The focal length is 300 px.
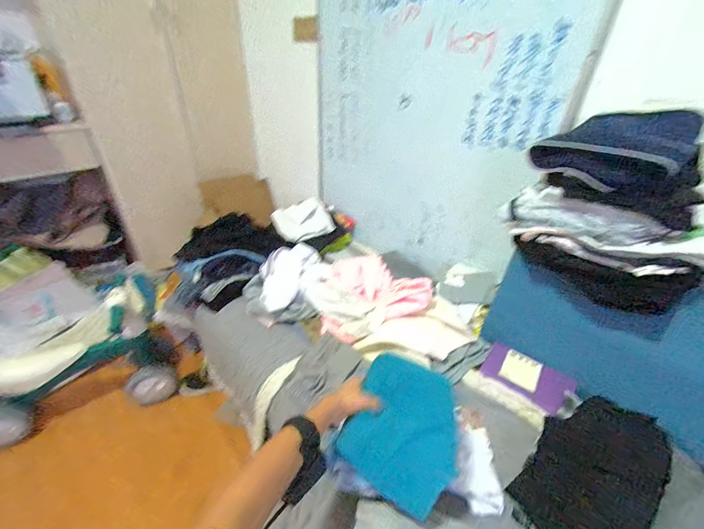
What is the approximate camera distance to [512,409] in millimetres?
658

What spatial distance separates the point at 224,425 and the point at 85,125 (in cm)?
132.9

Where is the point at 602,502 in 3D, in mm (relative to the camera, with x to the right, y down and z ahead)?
(417, 396, 508)

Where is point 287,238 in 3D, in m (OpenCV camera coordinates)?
(-0.245, -0.099, 1.154)

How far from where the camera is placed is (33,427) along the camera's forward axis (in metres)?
1.098

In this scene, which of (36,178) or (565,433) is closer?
(565,433)

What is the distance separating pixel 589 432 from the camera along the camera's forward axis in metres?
0.590

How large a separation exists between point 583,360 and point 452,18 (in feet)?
3.036

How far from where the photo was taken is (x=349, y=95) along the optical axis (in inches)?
44.93

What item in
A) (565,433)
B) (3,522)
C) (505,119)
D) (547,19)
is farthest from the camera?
(3,522)

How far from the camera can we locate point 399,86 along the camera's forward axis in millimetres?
1005

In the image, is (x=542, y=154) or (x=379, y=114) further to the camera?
(x=379, y=114)

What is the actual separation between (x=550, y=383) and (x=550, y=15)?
0.825 m

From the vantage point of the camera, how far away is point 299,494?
0.388m

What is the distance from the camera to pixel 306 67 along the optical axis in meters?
1.646

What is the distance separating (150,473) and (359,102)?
5.189 ft

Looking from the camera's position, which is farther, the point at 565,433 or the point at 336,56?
the point at 336,56

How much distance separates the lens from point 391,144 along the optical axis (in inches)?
45.38

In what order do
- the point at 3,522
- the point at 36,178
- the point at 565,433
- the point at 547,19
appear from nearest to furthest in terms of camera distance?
the point at 565,433, the point at 547,19, the point at 3,522, the point at 36,178

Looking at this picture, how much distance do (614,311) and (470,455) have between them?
45.7 cm

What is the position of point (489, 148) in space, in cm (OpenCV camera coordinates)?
(39.2, -33.0, 86.6)

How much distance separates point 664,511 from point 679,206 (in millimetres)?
494

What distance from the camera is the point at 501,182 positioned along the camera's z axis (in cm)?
87.0
